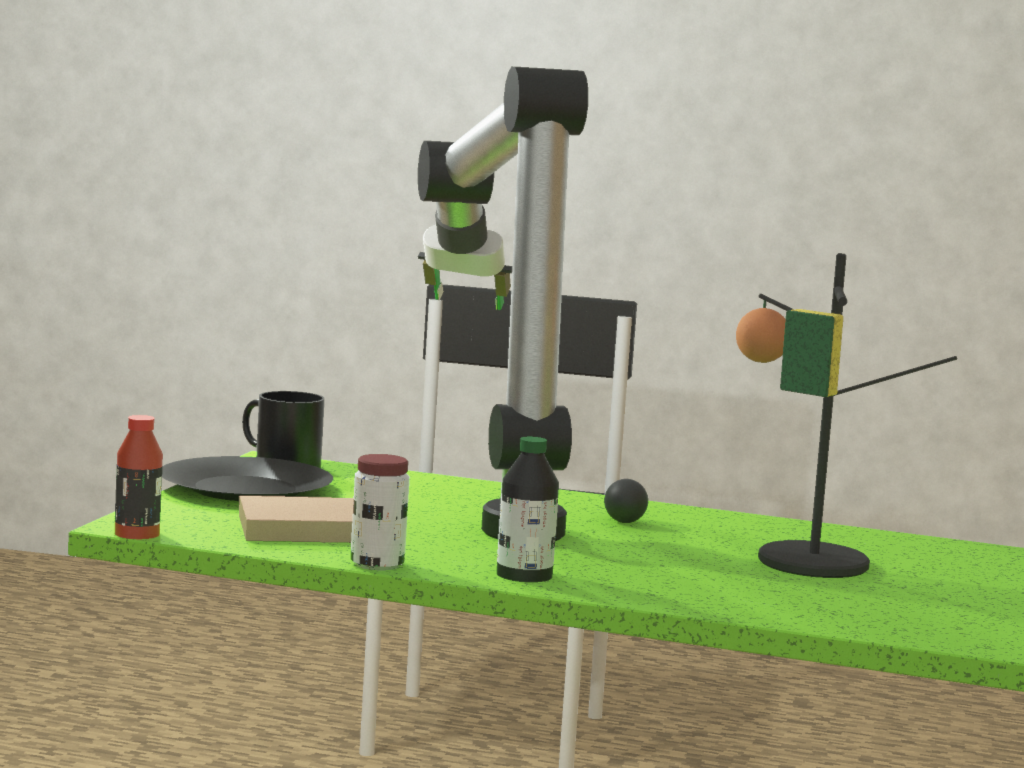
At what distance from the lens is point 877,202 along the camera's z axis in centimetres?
489.6

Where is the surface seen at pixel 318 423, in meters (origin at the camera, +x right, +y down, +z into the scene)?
(-0.262, 0.054, 2.955)

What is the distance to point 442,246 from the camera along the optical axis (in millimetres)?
2918

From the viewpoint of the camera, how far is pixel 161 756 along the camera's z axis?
13.189 ft

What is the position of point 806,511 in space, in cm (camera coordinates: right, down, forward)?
(68.0, 29.5, 503.3)

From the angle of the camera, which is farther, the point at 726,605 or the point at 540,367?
the point at 540,367

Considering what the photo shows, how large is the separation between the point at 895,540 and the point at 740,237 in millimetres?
2239

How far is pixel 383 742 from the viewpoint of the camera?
13.703ft

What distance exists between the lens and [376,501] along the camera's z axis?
2454 mm

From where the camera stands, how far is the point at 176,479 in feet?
9.207

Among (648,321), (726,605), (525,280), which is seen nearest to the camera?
(726,605)

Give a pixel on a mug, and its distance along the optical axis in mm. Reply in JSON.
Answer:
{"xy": [287, 426], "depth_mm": 2931}

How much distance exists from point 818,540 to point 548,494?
0.376 m

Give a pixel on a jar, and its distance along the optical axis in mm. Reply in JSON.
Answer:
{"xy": [380, 512], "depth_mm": 2456}

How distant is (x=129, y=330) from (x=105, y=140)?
459 millimetres

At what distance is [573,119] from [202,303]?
8.978 feet

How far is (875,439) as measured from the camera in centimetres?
497.8

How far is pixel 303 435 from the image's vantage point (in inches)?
115.69

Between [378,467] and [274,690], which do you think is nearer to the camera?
[378,467]
